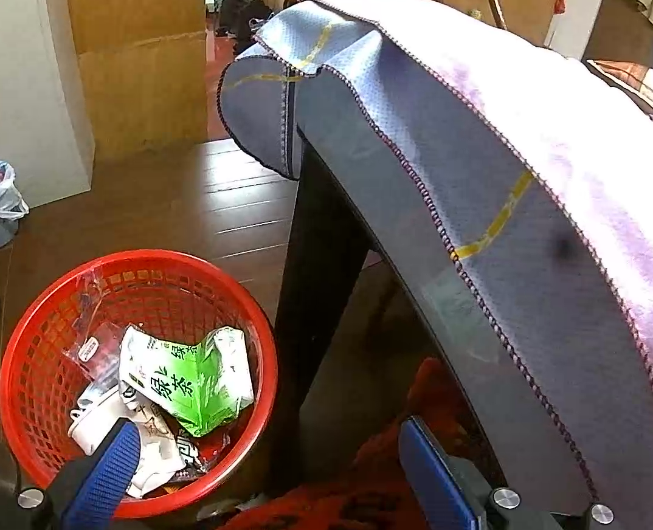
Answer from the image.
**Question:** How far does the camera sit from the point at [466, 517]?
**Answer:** Roughly 6.4 cm

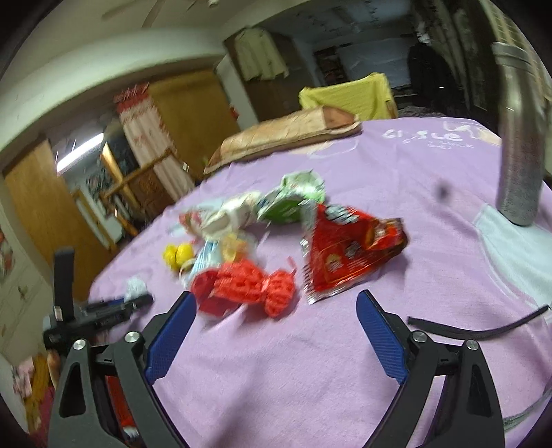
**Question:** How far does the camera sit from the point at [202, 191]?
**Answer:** Roughly 61.6 cm

